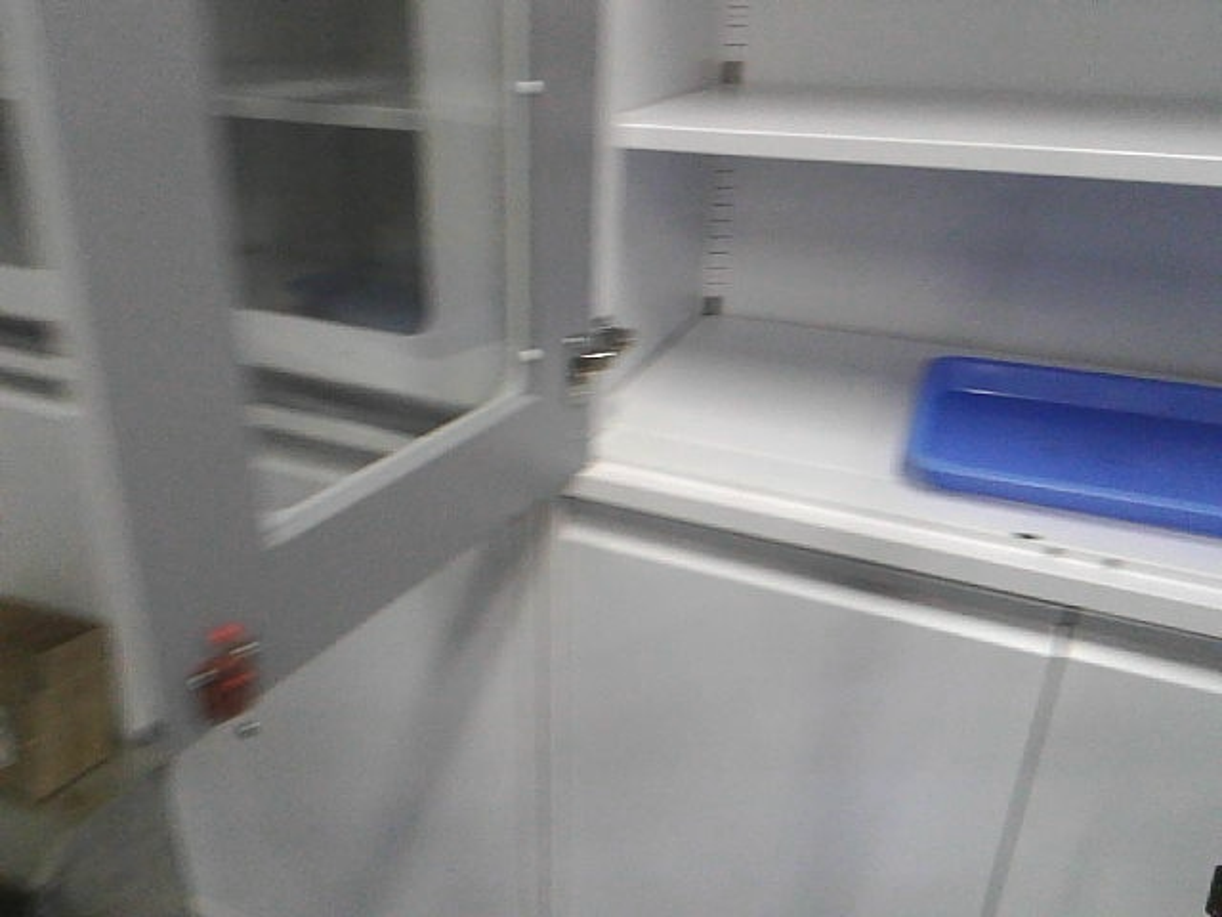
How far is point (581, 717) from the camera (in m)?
1.018
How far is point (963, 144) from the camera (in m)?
0.714
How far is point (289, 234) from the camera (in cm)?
49.1
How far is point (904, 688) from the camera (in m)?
0.818
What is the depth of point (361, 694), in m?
1.175
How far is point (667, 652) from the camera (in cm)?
92.3
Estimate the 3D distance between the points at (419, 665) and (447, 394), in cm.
35.2
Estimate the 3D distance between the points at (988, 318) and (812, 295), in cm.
20.6
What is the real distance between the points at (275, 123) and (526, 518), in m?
0.353
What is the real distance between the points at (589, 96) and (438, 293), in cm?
65.5
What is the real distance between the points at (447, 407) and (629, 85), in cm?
37.5
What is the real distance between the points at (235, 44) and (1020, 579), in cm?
64.2
